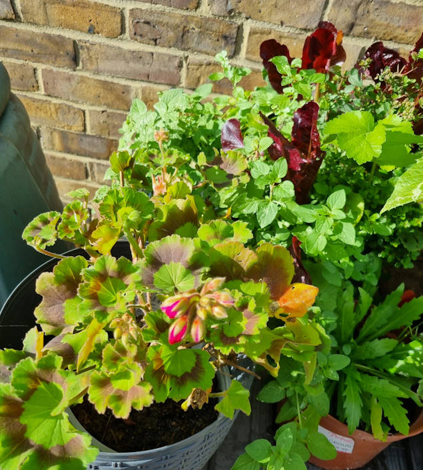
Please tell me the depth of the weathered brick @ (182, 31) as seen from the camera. 114.0 cm
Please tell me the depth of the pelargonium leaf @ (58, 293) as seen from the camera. 73.8 cm
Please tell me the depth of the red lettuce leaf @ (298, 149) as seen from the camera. 89.5 cm
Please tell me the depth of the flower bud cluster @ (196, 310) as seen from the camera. 64.0 cm
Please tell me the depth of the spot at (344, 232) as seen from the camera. 87.3 cm
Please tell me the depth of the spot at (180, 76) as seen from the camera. 120.1 cm
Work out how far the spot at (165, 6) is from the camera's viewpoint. 111.5 cm
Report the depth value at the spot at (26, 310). 84.0 cm
